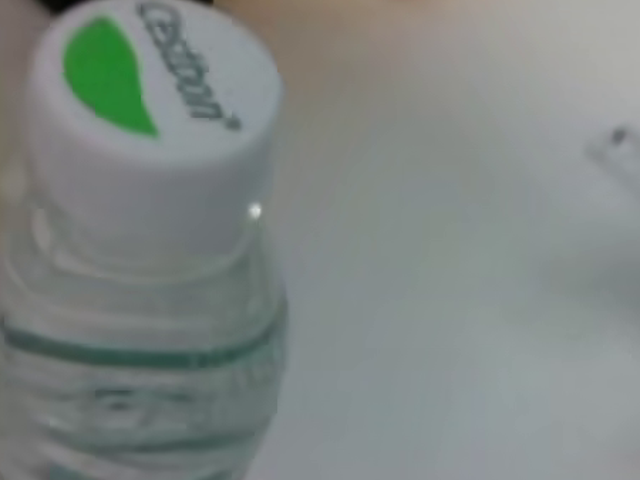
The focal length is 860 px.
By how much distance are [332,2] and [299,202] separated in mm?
126

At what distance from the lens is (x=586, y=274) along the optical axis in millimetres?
350

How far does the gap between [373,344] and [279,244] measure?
0.052 metres

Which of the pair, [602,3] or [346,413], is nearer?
[346,413]

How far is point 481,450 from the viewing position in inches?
11.47

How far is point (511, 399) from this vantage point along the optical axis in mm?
306

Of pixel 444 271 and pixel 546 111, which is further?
pixel 546 111

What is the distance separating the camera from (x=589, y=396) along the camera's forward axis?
1.033 ft

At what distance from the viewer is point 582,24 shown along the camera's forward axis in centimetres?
45.2

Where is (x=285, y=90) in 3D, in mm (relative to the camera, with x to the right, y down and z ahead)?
(-15, -64, 377)

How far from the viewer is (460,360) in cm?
31.2

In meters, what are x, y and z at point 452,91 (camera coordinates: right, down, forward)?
(0.061, -0.068, 0.399)

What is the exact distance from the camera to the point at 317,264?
324 millimetres

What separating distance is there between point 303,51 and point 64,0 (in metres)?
0.101

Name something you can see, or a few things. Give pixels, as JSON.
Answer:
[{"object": "bottle", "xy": [132, 334]}]

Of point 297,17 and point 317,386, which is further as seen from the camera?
point 297,17

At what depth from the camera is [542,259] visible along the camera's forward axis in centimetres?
35.1
